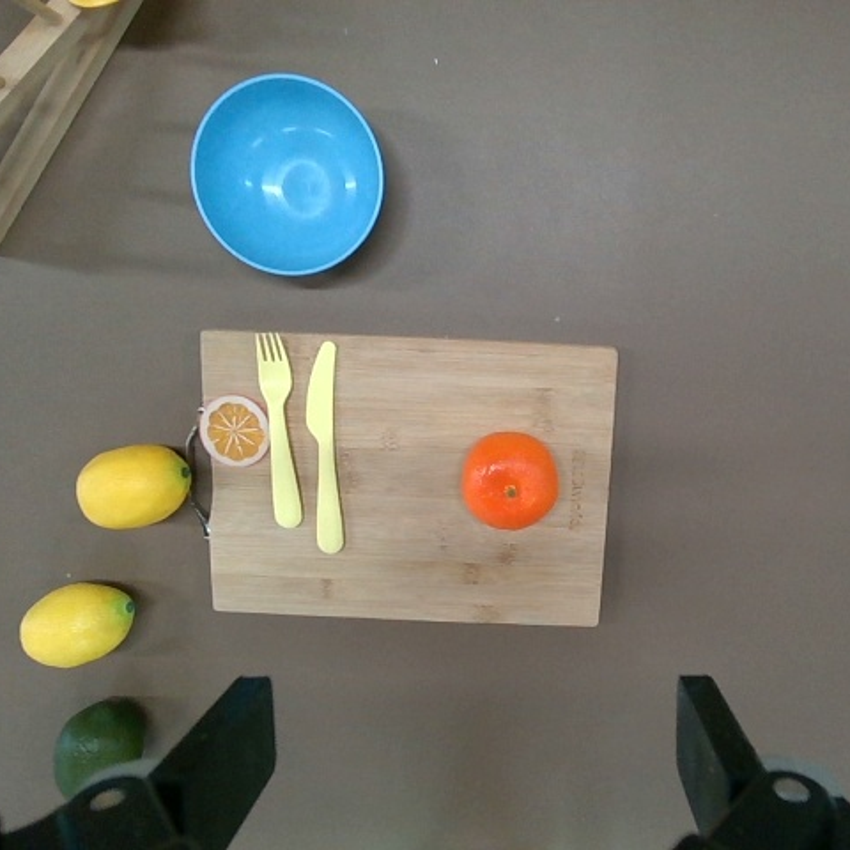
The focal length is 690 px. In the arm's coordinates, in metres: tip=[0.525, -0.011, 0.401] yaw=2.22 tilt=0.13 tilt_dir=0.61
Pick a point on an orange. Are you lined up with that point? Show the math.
Orange: at (509, 479)
Spot straight below the gripper: (510, 402)
Gap right in the image ≈ -0.001 m
Gap up in the image ≈ -0.046 m
Image right, in the arm's axes = (cos(yaw), sin(yaw)) = (cos(2.22), sin(2.22)) = (-0.605, 0.797)
Image up, in the arm's axes = (-sin(yaw), cos(yaw)) = (-0.797, -0.605)
Move = gap right × image right + gap up × image up = -0.001 × (-0.605, 0.797) + (-0.046) × (-0.797, -0.605) = (0.037, 0.027) m
Goal = tip + move = (0.525, -0.011) + (0.037, 0.027) = (0.562, 0.016) m
Distance to move = √(0.037² + 0.027²) = 0.046 m
Lined up (within 0.02 m)? 0.046 ≥ 0.02, so no
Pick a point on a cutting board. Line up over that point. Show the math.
Cutting board: at (415, 399)
Spot straight below the gripper: (510, 402)
Gap right in the image ≈ -0.076 m
Gap up in the image ≈ 0.004 m
Image right, in the arm's axes = (cos(yaw), sin(yaw)) = (cos(2.22), sin(2.22)) = (-0.605, 0.797)
Image up, in the arm's axes = (-sin(yaw), cos(yaw)) = (-0.797, -0.605)
Move = gap right × image right + gap up × image up = -0.076 × (-0.605, 0.797) + 0.004 × (-0.797, -0.605) = (0.043, -0.063) m
Goal = tip + move = (0.525, -0.011) + (0.043, -0.063) = (0.568, -0.074) m
Distance to move = √(0.043² + (-0.063)²) = 0.076 m
Lined up before moving (within 0.02 m)? 0.076 ≥ 0.02, so no
